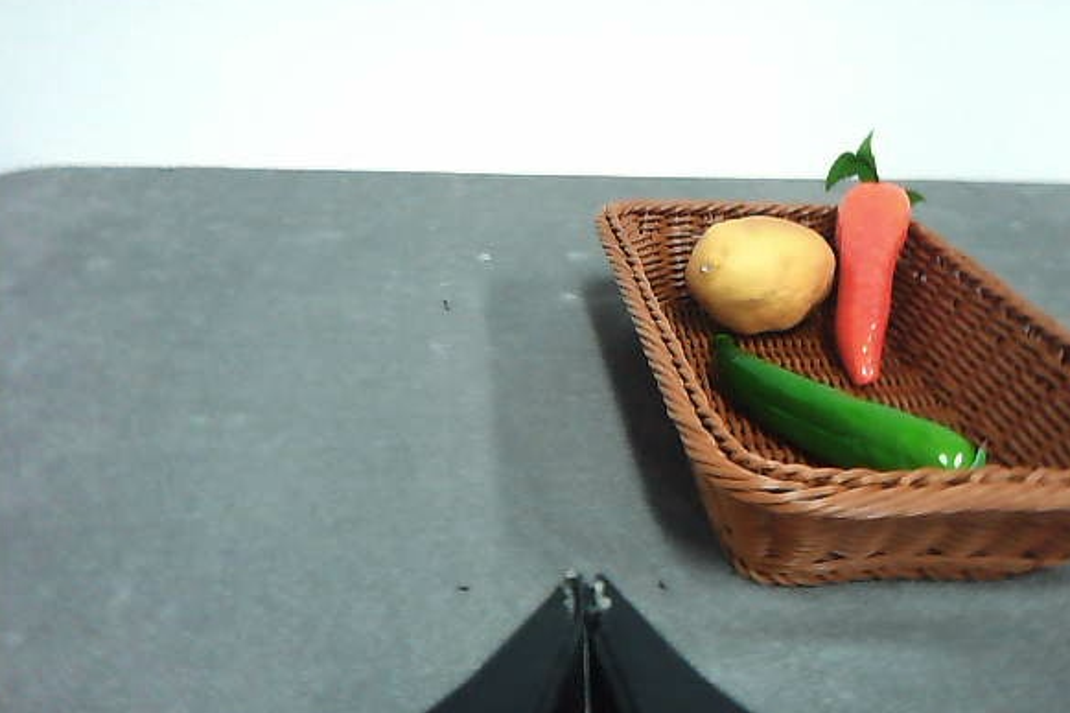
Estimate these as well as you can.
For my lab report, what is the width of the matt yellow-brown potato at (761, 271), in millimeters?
Around 82 millimeters across.
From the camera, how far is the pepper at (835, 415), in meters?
Looks like 0.352 meters.
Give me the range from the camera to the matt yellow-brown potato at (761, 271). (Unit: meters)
Somewhere near 0.437 meters.
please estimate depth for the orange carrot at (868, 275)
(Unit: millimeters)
Approximately 452 millimeters.
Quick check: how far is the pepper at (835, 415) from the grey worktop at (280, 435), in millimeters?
Estimated: 243 millimeters.
